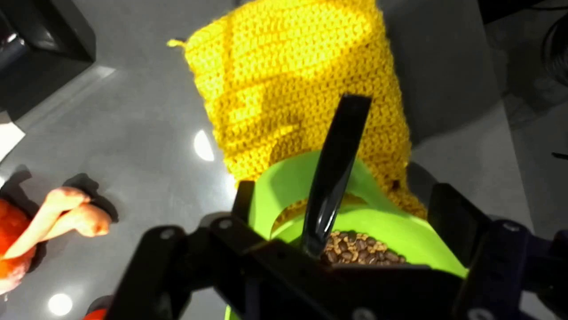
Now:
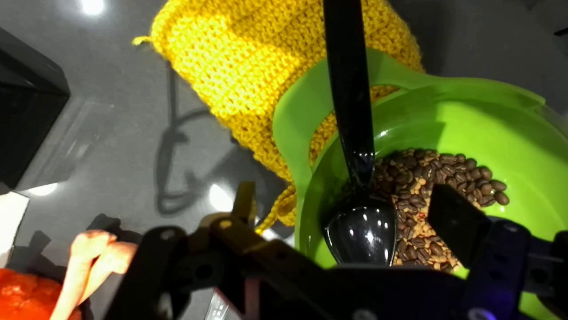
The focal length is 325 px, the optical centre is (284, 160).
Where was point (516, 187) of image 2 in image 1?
hidden
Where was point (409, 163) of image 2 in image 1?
[359, 245]
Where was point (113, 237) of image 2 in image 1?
[87, 199]
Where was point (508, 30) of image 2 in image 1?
[491, 167]
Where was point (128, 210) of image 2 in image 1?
[108, 179]
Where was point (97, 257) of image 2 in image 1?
[67, 211]
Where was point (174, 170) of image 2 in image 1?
[162, 163]
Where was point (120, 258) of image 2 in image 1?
[87, 222]
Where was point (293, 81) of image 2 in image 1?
[292, 138]
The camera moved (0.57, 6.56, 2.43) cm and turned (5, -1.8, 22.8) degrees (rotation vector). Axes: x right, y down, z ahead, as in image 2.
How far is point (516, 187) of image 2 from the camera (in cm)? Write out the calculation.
Match in image 1: hidden, so can't triangulate
Estimated depth ≈ 24.3 cm
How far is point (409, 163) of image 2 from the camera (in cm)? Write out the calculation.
Match in image 1: (359, 245)
Lens distortion: small
With the camera's turn undone = (359, 245) rotated by (-5, 1.8, -22.8) degrees = (405, 237)
Disparity in y = 237 - 163 = 74 px
Pixels from centre = 237 - 160 = 77 px
Depth = (focal length × move down - pixels from centre × move ahead) / disparity = (325 × 6.56 - 77 × 2.43) / 74 = (2132 - 187.11) / 74 = 1944.89 / 74 = 26.3 cm
